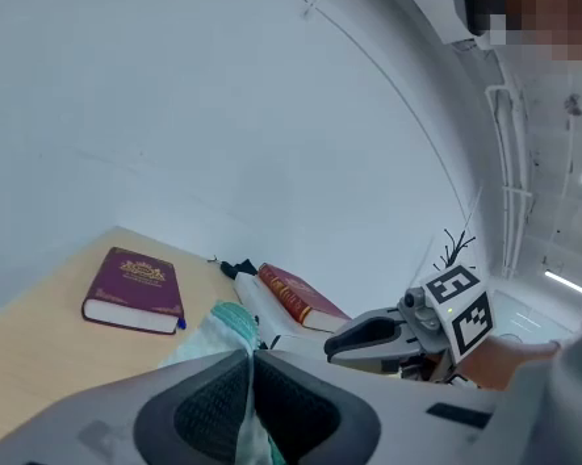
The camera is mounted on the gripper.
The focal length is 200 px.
farther target (the spot at column 358, row 247, the spot at column 192, row 275)	The spot at column 358, row 247.
camera range to the spot at column 259, row 380	9 centimetres.
the spot at column 72, row 347 depth from viewpoint	13 centimetres.
